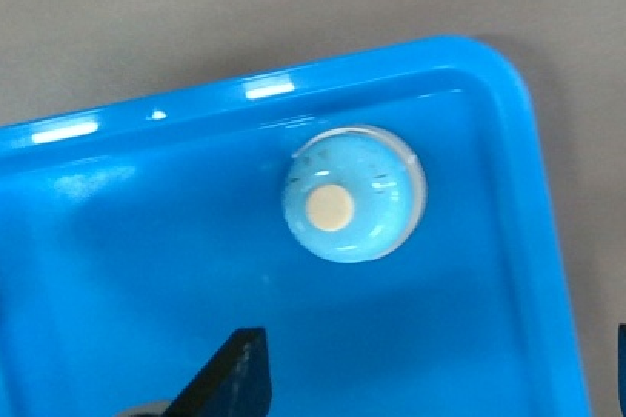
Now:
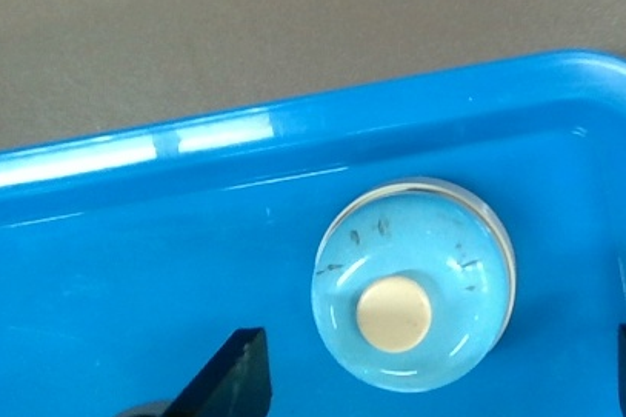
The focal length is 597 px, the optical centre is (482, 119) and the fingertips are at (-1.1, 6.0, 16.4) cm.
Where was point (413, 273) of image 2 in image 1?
[342, 182]
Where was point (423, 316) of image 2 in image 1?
[348, 208]
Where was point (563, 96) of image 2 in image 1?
[442, 67]
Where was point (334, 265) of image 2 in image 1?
[294, 179]
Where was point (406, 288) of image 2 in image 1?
[337, 191]
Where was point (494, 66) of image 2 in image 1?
[395, 48]
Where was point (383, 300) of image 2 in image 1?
[322, 199]
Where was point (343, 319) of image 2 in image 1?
[298, 210]
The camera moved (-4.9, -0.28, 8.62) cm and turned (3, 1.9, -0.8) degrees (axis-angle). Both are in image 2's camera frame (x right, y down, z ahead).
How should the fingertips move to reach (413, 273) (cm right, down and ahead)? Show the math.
Same point in image 1: (342, 182)
Lens distortion: small
With the camera's turn undone = (342, 182) rotated by (-3, -1.9, 0.8) degrees = (319, 212)
Parallax in x = 319 - 413 = -94 px
Pixels from centre = 319 - 482 = -163 px
Depth = (focal length * move right - pixels from centre * move ahead) / parallax = (597 * (-4.9) - (-163) * 8.62) / (-94) = (-2925.3 - (-1405.06)) / (-94) = -1520.24 / (-94) = 16.2 cm
Right of the camera = (x - centre x) * depth / focal length = (413 - 482) * 16.2 / 597 = -1.9 cm
Down from the camera = (y - centre y) * depth / focal length = (273 - 119) * 16.2 / 597 = 4.2 cm
From the fingertips = (right, down, depth) - fingertips = (-1.9, 4.2, 16.2) - (-1.1, 6.0, 16.4) = (-0.8, -1.8, -0.2) cm
If I closed now, would that point be between the fingertips? no
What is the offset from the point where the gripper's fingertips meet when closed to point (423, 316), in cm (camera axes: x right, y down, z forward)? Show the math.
Same point in image 1: (348, 208)
Lens distortion: small
With the camera's turn undone = (348, 208) rotated by (-3, -1.9, 0.8) degrees = (324, 239)
Parallax in x = 324 - 423 = -99 px
Pixels from centre = 324 - 482 = -158 px
Depth = (focal length * move right - pixels from centre * move ahead) / parallax = (597 * (-4.9) - (-158) * 8.62) / (-99) = (-2925.3 - (-1361.96)) / (-99) = -1563.34 / (-99) = 15.8 cm
Right of the camera = (x - centre x) * depth / focal length = (423 - 482) * 15.8 / 597 = -1.6 cm
Down from the camera = (y - centre y) * depth / focal length = (316 - 119) * 15.8 / 597 = 5.2 cm
From the fingertips = (right, down, depth) - fingertips = (-1.6, 5.2, 15.8) - (-1.1, 6.0, 16.4) = (-0.5, -0.8, -0.6) cm
If I closed now, would that point be between the fingertips? yes
